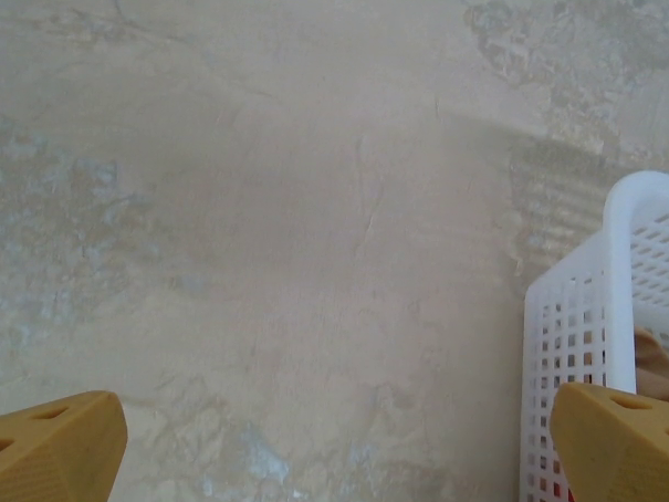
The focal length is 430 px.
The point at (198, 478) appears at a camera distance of 212 millimeters.
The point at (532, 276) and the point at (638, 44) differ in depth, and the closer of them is the point at (532, 276).
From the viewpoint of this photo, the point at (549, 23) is 387 millimeters away.
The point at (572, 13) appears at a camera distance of 401 millimeters.
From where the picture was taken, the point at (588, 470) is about 83 millimeters away.
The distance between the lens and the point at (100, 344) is 214 millimeters.
